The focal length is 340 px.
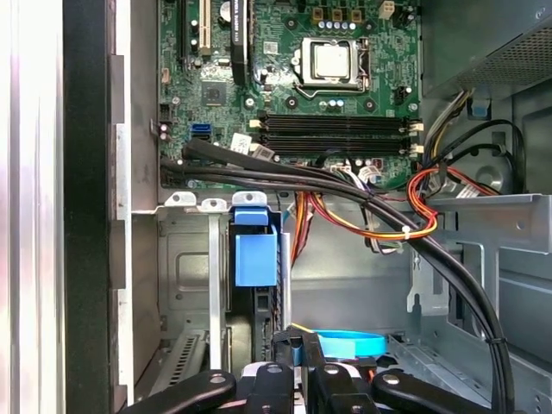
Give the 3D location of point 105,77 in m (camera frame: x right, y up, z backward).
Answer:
(-0.076, 0.060, -0.150)

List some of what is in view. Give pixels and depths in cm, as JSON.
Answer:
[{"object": "blue bracket", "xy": [256, 254], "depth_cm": 17.2}]

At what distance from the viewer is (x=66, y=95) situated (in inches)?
5.81

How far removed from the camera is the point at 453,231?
0.918 feet

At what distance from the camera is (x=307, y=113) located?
0.318 m

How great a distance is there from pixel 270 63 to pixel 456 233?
0.723 feet

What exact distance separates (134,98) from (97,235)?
131mm

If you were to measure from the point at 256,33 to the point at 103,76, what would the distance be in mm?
202

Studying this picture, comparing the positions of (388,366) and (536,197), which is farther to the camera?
(388,366)

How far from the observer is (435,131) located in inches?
12.62

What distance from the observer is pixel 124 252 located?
6.19 inches

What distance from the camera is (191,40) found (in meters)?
0.305

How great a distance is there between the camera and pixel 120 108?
154 mm

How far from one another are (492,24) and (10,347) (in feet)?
1.574

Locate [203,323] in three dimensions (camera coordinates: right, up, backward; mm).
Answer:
(-68, -106, -320)

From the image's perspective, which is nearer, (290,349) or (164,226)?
(290,349)

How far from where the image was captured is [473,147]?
0.339m

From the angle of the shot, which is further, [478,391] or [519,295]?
[519,295]
